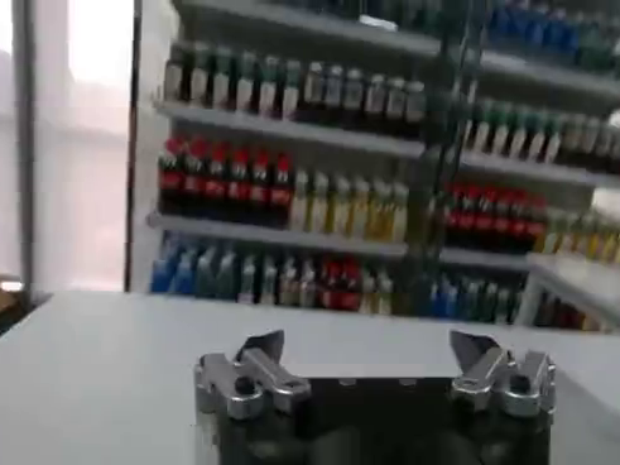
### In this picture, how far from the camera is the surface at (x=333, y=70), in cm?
139.7 cm

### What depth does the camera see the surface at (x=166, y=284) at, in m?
1.453 m

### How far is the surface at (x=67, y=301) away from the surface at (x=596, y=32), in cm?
180.9 cm

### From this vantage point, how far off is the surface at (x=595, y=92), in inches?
59.9 in

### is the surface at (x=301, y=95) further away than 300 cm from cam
No

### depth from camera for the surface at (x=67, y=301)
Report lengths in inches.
25.2 in

